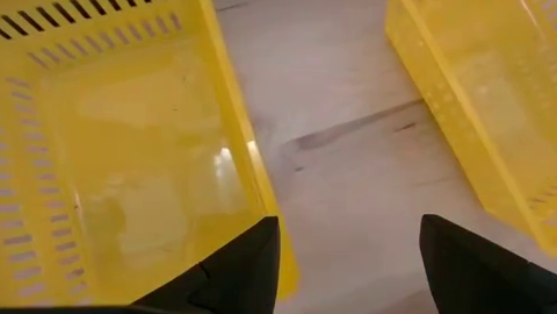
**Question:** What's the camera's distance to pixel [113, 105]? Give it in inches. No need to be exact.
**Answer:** 9 in

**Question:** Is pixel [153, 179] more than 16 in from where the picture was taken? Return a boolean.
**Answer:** false

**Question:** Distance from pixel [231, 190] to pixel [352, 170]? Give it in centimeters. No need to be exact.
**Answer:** 7 cm

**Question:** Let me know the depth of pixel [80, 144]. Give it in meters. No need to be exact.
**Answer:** 0.22 m

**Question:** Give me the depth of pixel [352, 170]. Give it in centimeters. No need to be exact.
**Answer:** 21 cm

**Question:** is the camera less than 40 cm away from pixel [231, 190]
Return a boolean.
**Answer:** true

